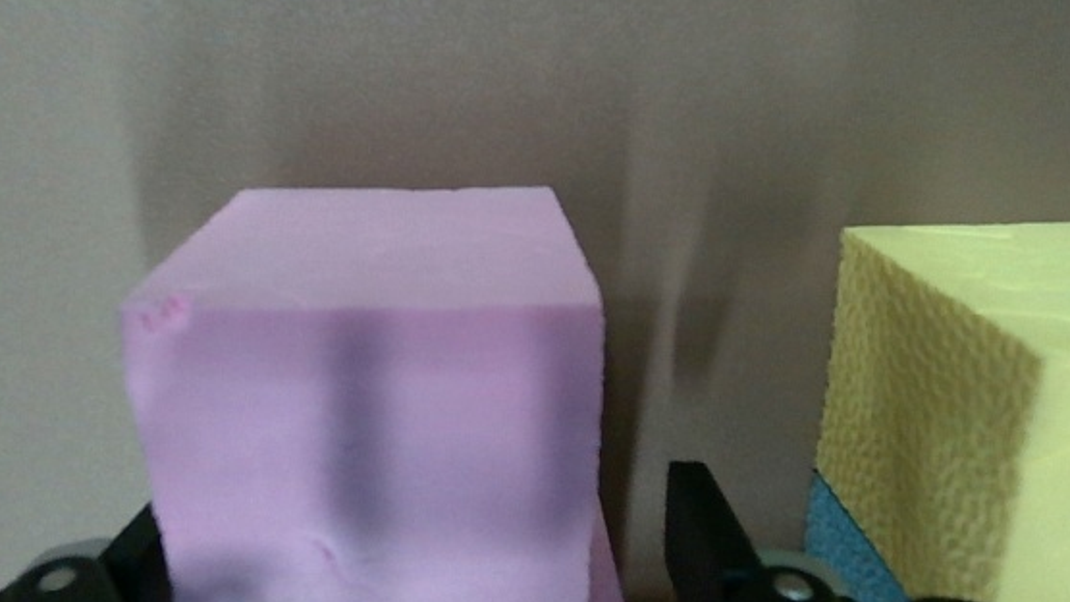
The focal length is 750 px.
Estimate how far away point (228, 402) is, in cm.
9.6
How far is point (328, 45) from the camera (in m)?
0.142
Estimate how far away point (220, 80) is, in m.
0.143
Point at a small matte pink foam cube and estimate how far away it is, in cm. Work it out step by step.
Pixel: (374, 423)
Edges: (137, 431), (600, 431)
Apparent size = 600 - 137 = 463 px
Physical size ≈ 6.0 cm
Depth = focal length * physical size / apparent size = 750 * 6.0 / 463 = 9.7 cm
